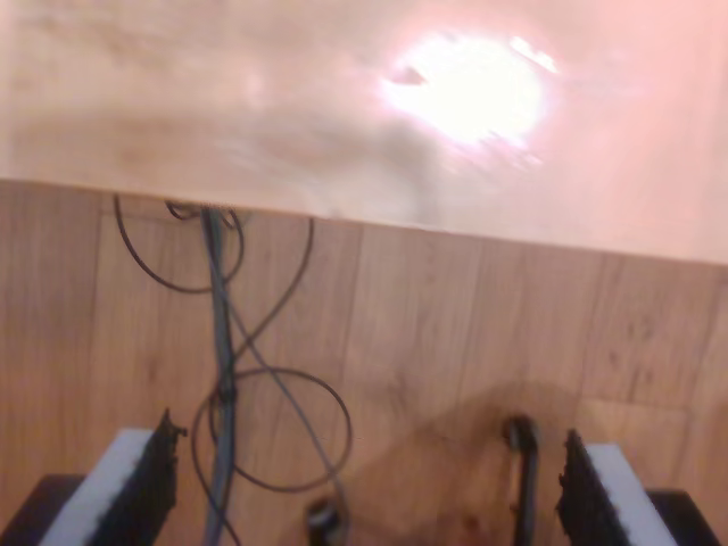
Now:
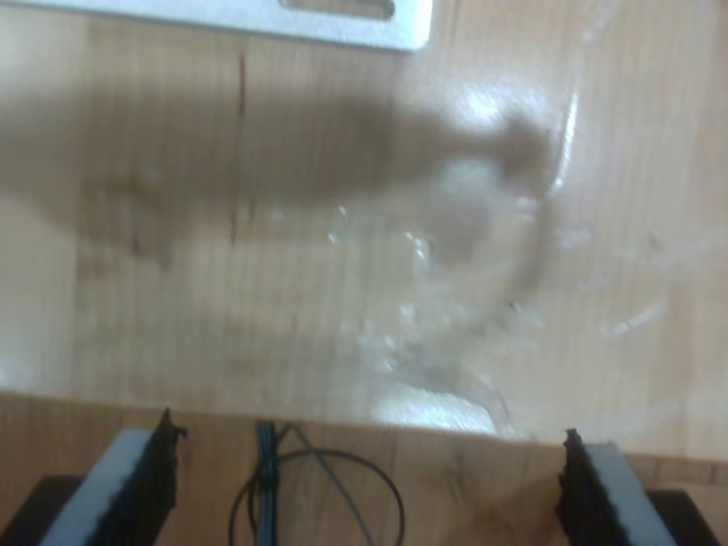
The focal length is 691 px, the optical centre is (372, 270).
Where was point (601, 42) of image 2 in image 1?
out of view
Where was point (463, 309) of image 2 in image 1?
[294, 125]
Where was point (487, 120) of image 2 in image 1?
out of view
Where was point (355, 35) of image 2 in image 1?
out of view
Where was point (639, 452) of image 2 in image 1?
[418, 229]
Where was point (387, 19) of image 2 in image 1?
out of view
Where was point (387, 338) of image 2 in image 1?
[242, 144]
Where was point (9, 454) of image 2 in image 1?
out of view
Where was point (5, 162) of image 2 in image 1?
out of view
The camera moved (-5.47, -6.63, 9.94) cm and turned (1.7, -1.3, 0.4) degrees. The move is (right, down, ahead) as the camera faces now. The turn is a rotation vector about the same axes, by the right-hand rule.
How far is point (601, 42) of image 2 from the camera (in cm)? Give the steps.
Same point in image 1: out of view, so can't triangulate
Estimated depth ≈ 19.4 cm
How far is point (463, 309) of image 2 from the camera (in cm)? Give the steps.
Same point in image 1: (294, 125)
Lens distortion: small
Corrected for the turn = (294, 125) rotated by (-1.7, 1.3, -0.4) degrees = (309, 147)
Parallax in y = 147 - 309 = -162 px
Pixels from centre = 147 - 270 = -123 px
Depth = (focal length · move down - pixels from centre · move ahead) / parallax = (691 · (-6.63) - (-123) · 9.94) / (-162) = (-4581.33 - (-1222.62)) / (-162) = -3358.71 / (-162) = 20.7 cm
